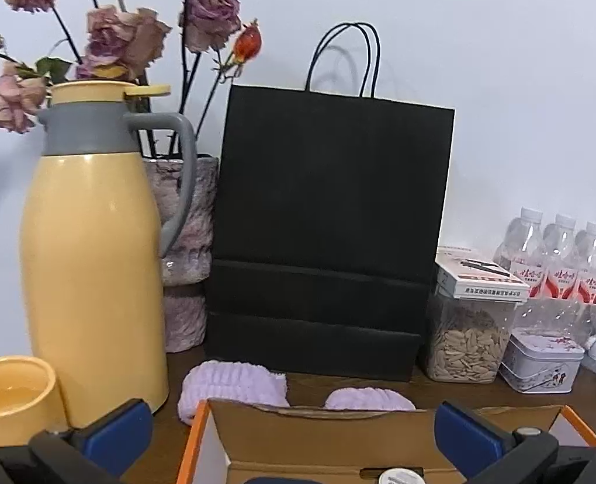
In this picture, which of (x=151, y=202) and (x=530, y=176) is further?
(x=530, y=176)

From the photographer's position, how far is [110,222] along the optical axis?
327mm

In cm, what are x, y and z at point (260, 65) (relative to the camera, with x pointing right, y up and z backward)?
(-4.9, 23.5, -54.0)

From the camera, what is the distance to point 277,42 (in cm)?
53.3

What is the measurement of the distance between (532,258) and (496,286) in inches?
6.34

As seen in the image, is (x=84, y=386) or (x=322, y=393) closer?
(x=84, y=386)

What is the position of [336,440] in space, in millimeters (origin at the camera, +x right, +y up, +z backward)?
(32, -158, -321)

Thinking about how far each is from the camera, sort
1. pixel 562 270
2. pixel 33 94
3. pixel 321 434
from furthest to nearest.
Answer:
pixel 562 270 → pixel 33 94 → pixel 321 434

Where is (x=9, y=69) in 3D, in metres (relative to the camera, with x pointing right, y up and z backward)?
(-0.280, 0.182, -0.336)

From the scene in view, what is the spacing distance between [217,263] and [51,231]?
0.691 feet

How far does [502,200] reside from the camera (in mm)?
569

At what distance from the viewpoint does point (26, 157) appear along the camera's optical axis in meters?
0.571

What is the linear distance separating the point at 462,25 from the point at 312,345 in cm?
47.5

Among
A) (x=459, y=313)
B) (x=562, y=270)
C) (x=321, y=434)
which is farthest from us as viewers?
(x=562, y=270)

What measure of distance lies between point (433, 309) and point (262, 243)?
0.716 feet

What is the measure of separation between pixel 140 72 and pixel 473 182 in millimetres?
441

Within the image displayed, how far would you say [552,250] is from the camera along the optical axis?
1.816 ft

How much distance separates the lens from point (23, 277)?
0.326 m

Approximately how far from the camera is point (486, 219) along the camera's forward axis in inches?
22.67

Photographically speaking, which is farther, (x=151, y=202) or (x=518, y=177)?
(x=518, y=177)

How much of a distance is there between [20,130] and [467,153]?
0.539 metres

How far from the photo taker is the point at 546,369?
0.470m

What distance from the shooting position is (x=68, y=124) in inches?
12.41
